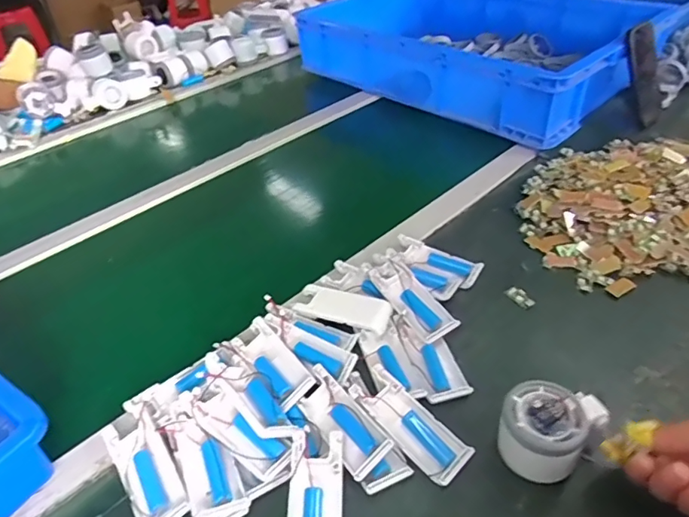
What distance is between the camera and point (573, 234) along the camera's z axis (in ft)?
1.949

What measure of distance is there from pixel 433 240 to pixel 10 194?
0.815 meters

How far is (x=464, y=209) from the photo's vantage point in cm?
65.7

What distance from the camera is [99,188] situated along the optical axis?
1054 mm

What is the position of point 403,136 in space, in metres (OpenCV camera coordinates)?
(0.111, -0.231, 0.933)

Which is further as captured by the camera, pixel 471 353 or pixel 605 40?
pixel 605 40

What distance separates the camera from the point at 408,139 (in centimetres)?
93.1

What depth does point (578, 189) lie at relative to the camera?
637 millimetres

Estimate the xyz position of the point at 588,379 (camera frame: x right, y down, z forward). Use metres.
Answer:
(0.220, 0.108, 0.457)

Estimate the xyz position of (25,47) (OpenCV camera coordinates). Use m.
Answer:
(-0.638, -0.421, 0.977)

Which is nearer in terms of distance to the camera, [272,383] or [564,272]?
[272,383]

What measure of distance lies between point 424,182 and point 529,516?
695mm

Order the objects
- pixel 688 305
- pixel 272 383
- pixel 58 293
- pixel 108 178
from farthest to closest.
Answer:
1. pixel 108 178
2. pixel 58 293
3. pixel 688 305
4. pixel 272 383

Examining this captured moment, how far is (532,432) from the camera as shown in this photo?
370mm

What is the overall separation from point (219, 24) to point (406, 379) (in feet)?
3.620

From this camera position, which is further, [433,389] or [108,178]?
[108,178]

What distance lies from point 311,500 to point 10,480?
0.228 metres

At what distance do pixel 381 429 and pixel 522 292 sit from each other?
0.225 m

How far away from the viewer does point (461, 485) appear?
388 mm

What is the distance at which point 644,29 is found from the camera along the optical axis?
0.697 m

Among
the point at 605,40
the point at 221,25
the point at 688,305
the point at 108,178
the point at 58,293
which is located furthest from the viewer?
the point at 221,25

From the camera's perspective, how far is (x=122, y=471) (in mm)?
407

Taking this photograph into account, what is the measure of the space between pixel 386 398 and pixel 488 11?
931mm
